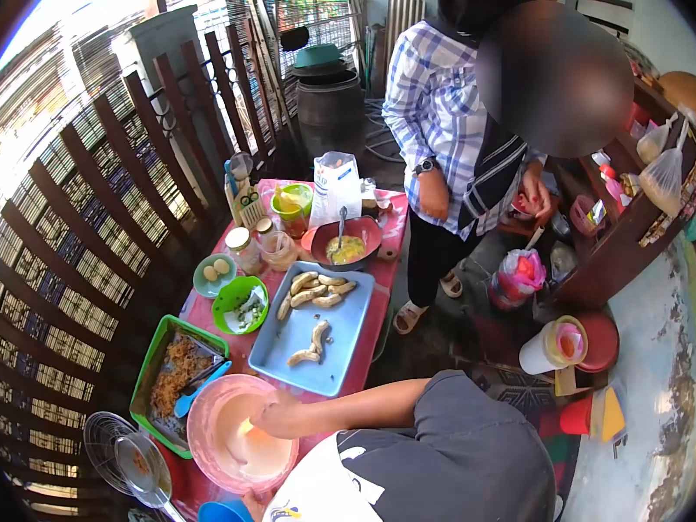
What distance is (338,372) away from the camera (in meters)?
0.57

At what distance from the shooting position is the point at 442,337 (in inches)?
50.60

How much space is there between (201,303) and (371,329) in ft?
1.67

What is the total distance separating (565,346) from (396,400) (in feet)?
3.56

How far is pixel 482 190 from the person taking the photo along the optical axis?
1.938ft

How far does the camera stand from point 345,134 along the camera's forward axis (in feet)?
6.41

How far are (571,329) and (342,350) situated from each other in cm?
109.8

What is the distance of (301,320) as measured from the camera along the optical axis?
0.67 m

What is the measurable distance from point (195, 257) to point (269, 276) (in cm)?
78.0

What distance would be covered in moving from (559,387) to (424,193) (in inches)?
51.60

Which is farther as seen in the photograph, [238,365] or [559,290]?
[559,290]

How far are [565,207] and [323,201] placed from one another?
57.97 inches

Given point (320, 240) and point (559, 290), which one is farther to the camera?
point (559, 290)

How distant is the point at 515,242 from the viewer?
1521 mm

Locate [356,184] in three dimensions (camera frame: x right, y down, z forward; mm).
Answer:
(22, -213, 721)

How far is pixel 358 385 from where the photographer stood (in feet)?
1.81

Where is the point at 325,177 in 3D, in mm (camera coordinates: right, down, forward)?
(-57, -214, 657)

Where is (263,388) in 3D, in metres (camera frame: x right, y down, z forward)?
(-0.168, 0.250, 0.464)

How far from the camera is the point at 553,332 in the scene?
3.032ft

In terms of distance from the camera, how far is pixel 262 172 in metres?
1.69
